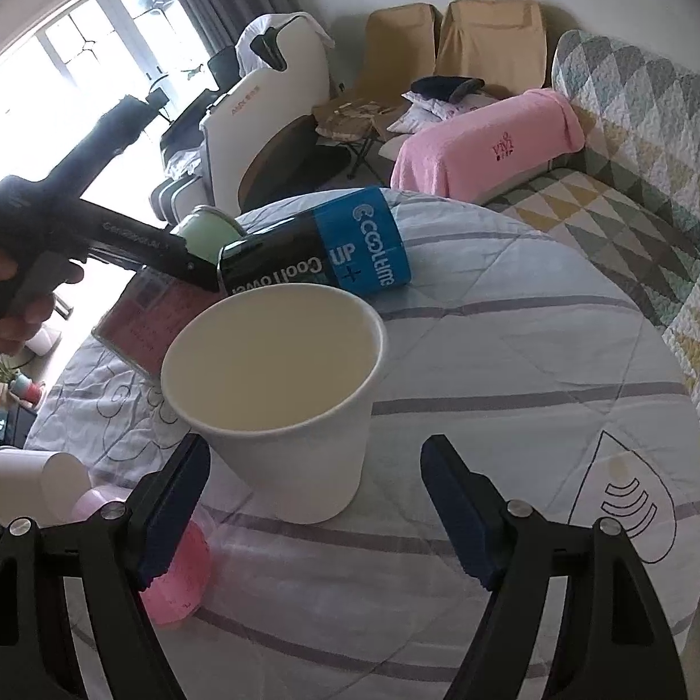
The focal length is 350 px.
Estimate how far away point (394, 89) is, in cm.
136.0
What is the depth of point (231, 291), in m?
0.205
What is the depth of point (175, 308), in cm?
23.1
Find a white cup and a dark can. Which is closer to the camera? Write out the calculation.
White cup: pixel (274, 374), depth ≈ 13.4 cm
Dark can: pixel (346, 243), depth ≈ 18.8 cm
Depths: 13.4 < 18.8
Closer: white cup
